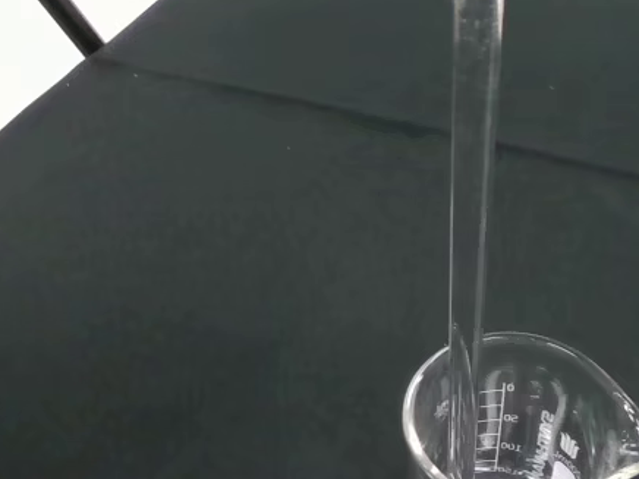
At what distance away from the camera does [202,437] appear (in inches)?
15.12

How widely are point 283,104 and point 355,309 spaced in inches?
7.32

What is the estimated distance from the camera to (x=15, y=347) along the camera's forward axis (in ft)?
1.414

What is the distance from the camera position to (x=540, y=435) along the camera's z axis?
30.9 cm

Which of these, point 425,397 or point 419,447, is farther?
point 425,397

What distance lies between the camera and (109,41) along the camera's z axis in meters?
0.643

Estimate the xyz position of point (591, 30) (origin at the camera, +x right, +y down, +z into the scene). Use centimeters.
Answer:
(18.5, -14.2, 61.1)

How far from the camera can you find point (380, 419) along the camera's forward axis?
0.384 meters

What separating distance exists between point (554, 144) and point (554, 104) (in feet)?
0.131

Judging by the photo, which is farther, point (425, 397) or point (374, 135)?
point (374, 135)

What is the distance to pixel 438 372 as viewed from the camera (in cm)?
28.3

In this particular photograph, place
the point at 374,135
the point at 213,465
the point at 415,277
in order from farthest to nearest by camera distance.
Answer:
the point at 374,135 → the point at 415,277 → the point at 213,465

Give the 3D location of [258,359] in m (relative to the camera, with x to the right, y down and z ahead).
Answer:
(-0.028, 0.056, 0.414)

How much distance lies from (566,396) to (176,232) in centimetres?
25.8

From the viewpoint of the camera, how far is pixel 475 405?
29.8cm

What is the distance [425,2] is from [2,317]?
1.234 feet

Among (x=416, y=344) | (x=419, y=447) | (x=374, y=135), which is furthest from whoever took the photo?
(x=374, y=135)

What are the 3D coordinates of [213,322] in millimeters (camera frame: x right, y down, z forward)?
(-51, 41, 434)

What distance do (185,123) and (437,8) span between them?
210 millimetres

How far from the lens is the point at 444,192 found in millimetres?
495

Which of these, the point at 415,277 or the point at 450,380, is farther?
the point at 415,277

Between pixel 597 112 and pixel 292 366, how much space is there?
10.28 inches

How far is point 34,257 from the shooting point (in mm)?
478
